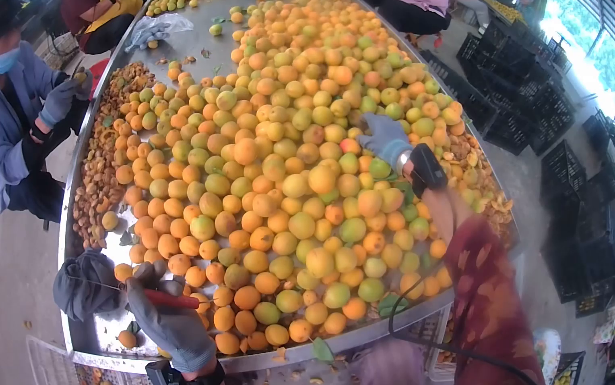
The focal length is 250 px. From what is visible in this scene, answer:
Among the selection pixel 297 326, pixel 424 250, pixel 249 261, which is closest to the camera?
pixel 297 326

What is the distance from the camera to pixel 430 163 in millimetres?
321

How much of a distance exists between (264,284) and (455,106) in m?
0.600

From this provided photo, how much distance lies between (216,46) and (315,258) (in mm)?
735

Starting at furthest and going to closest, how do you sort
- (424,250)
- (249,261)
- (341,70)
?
1. (341,70)
2. (424,250)
3. (249,261)

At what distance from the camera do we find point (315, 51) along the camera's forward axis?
542 millimetres

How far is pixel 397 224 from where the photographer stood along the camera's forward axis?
433mm

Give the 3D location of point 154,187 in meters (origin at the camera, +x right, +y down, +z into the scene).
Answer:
(-0.298, -0.008, 0.418)

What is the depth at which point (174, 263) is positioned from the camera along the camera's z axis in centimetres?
35.7

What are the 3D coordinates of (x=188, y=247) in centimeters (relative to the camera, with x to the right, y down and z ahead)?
(-20.4, 9.6, 38.2)

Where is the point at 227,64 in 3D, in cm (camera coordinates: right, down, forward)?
(-23.5, -37.9, 63.7)

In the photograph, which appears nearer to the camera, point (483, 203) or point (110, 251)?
point (110, 251)

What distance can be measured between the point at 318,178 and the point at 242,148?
0.491ft

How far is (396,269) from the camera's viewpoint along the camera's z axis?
42.0cm

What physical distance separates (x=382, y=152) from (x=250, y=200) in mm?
253

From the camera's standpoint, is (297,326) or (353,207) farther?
(353,207)

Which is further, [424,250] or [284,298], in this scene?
[424,250]

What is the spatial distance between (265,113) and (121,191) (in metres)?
0.370

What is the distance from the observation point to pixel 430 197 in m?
0.350

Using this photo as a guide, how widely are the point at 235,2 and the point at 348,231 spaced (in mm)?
1084

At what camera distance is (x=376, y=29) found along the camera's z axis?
722 millimetres

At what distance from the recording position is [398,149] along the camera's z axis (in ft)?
1.345

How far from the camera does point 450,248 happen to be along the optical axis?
0.991 feet
